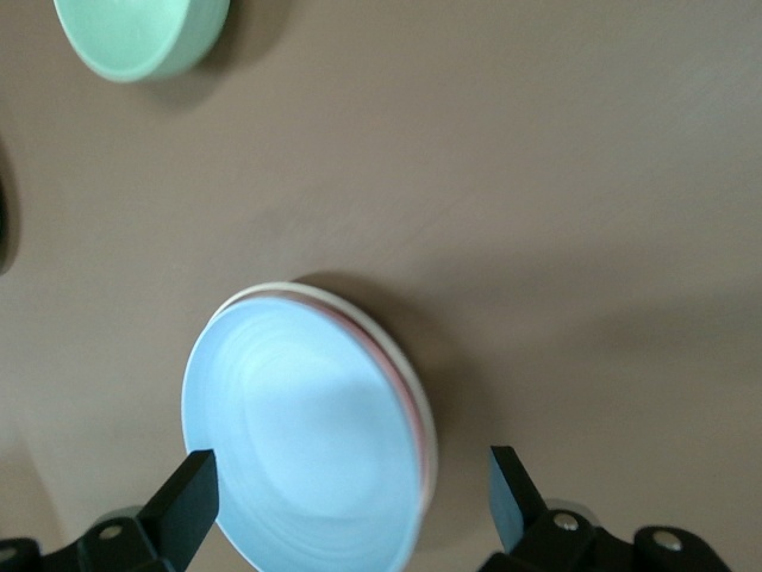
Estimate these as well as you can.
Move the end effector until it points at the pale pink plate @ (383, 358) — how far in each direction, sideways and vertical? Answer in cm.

1.2 centimeters to the right / 0.7 centimeters up

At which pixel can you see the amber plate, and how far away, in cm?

I can't answer that: there isn't an amber plate in the photo.

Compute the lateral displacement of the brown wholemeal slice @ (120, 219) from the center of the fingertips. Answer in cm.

No brown wholemeal slice in view, so I can't say.

